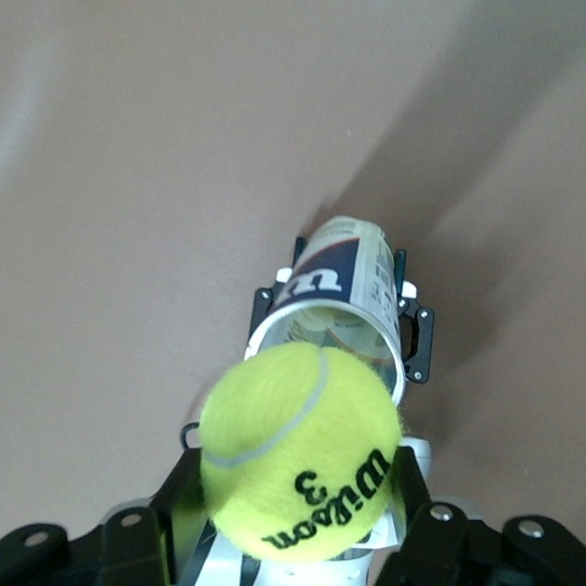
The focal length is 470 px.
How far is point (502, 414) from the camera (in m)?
0.464
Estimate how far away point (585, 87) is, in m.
0.335
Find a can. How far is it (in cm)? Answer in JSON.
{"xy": [336, 302], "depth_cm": 21.5}
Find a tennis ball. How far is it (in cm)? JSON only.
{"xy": [300, 424], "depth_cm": 12.8}
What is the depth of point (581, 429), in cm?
46.2
